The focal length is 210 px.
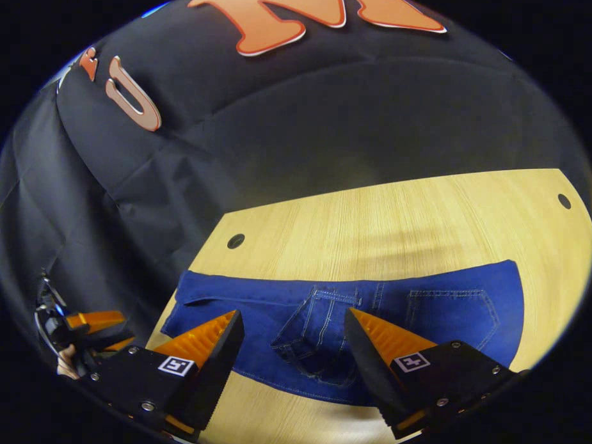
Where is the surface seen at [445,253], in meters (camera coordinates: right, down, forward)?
(0.232, 0.053, 0.251)

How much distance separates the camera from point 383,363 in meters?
0.068

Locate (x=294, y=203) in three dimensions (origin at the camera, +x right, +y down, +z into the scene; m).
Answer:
(-0.005, -0.056, 0.529)

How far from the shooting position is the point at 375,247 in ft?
1.069

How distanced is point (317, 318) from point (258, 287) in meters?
0.137

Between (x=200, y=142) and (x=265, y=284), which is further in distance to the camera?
(x=200, y=142)

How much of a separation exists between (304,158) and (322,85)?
0.611 feet

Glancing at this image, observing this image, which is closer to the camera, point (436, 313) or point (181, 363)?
point (181, 363)

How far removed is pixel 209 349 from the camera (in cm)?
8.3

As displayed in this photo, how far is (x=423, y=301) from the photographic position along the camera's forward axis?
176mm

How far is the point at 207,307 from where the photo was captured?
33.7cm

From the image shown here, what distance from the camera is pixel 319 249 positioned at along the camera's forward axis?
379 mm

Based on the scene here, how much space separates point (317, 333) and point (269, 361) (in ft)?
0.288

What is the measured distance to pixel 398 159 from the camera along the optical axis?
363mm

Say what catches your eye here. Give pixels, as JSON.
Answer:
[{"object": "back pocket", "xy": [453, 312]}]

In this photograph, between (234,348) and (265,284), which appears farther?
(265,284)

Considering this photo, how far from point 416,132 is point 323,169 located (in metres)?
0.222

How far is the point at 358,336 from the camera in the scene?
105mm
